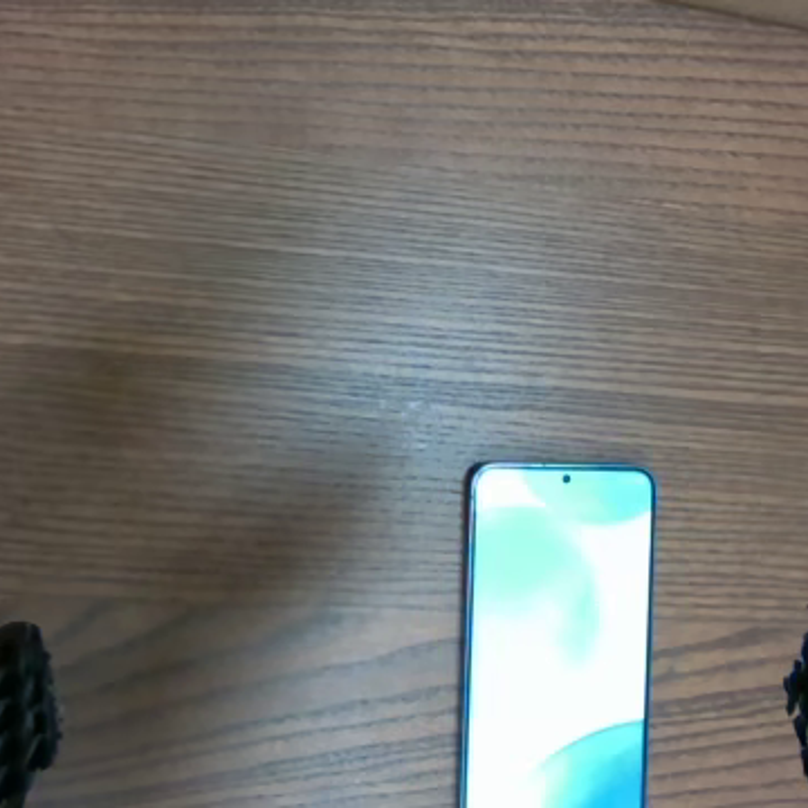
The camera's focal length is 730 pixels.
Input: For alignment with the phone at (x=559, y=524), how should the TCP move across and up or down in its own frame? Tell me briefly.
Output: You'd move 2.4 in to the right and 3.6 in down.
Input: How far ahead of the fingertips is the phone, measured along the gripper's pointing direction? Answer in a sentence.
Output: In the gripper's forward direction, the gap from the tips to the phone measures 6.3 in.
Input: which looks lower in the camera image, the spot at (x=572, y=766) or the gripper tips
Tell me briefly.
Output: The spot at (x=572, y=766) is lower in the camera image.
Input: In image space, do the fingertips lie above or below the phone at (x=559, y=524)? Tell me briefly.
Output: The fingertips appear below the phone at (x=559, y=524) in the frame.
